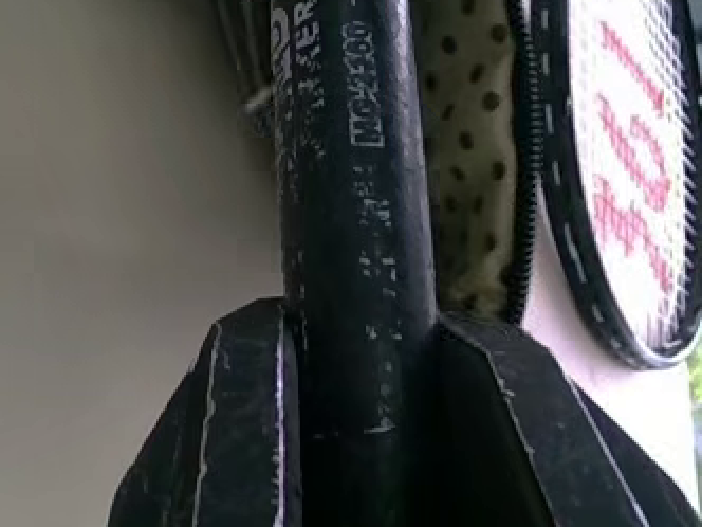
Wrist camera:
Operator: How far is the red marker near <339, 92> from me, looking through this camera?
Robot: 100 mm
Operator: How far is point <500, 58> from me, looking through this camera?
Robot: 173 mm
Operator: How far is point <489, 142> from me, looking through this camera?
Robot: 178 mm
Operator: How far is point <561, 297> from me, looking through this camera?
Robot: 466 mm
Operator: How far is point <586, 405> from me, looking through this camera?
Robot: 74 mm
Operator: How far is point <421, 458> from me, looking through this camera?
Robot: 84 mm
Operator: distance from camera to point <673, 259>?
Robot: 563 mm
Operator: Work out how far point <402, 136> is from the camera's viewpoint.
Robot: 101 mm
